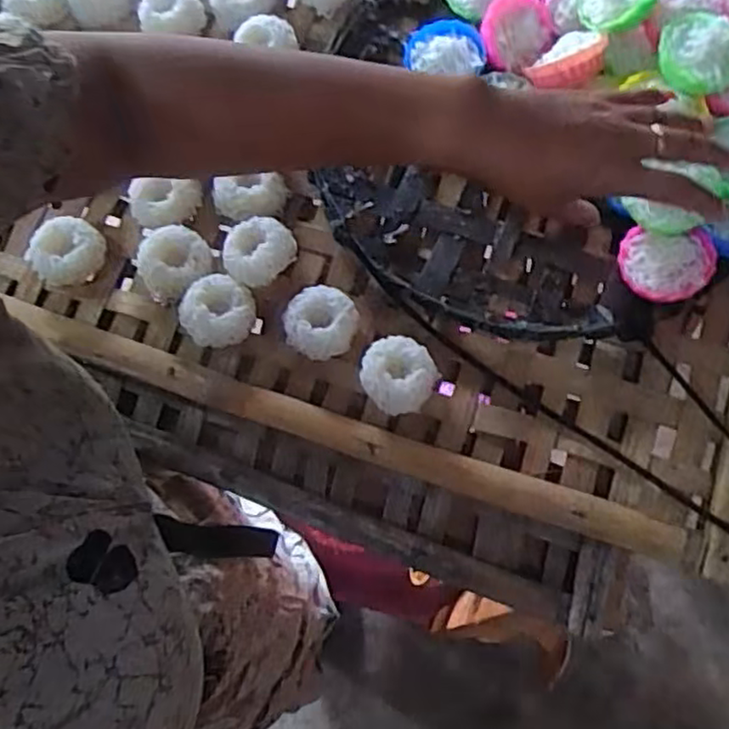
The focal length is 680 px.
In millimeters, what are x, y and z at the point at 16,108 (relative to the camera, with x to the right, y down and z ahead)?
(-156, -115, 307)

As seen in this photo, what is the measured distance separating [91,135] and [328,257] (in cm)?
21.2

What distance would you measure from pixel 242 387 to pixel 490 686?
111.7 cm

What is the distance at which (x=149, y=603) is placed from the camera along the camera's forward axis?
341mm

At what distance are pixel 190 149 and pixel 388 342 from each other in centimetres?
18.3

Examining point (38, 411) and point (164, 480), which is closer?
point (38, 411)

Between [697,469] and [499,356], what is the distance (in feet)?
0.504

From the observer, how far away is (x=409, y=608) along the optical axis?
3.610ft

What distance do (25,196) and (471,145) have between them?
0.797 ft

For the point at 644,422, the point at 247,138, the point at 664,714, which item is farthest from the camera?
the point at 664,714

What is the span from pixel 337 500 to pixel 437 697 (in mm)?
1042

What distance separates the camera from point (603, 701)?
1316 millimetres

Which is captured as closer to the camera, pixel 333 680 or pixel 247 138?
pixel 247 138

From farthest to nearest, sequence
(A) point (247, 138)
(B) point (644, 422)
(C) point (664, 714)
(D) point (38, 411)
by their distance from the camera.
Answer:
(C) point (664, 714) > (B) point (644, 422) > (A) point (247, 138) > (D) point (38, 411)

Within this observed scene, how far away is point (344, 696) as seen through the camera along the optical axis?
1.345 metres

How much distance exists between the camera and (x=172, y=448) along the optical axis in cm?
49.5

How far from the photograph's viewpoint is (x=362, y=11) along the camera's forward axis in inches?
22.42

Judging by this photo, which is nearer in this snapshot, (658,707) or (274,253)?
(274,253)

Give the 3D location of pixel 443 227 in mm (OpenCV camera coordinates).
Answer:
(59, -103, 513)

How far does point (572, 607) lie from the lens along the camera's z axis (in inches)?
18.12

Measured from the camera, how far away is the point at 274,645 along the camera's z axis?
0.601 m

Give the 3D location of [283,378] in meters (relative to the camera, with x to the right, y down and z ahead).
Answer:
(-0.059, 0.010, 0.500)

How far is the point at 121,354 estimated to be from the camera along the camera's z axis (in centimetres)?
50.0
